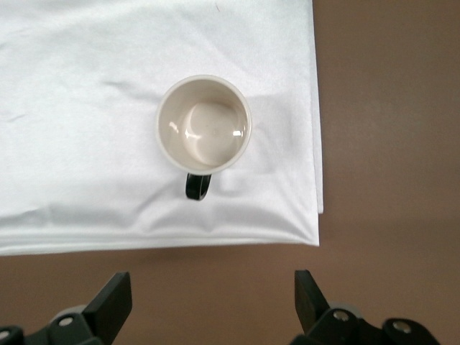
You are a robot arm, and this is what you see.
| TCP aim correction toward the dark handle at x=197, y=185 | Left: 2 cm; up: 3 cm |
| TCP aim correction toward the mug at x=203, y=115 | Left: 2 cm; up: 11 cm |
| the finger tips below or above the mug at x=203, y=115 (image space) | Below |
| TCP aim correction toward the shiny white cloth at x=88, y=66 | Left: 17 cm; up: 18 cm |
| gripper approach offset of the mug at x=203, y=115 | 20 cm |
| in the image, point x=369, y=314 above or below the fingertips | Below |
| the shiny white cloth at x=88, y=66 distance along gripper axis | 22 cm |
